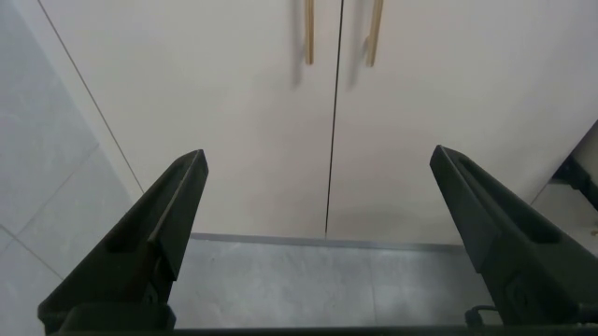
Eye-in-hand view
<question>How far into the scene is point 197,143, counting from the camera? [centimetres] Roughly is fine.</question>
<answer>About 53 centimetres from the camera.</answer>
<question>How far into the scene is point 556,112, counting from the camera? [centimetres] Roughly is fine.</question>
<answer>About 46 centimetres from the camera.</answer>
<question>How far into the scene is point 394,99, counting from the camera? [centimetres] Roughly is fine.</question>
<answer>About 46 centimetres from the camera.</answer>
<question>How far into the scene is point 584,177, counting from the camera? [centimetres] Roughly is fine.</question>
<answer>About 52 centimetres from the camera.</answer>
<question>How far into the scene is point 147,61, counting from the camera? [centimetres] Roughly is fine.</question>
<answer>About 43 centimetres from the camera.</answer>
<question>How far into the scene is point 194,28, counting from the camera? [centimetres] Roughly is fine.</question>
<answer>About 40 centimetres from the camera.</answer>
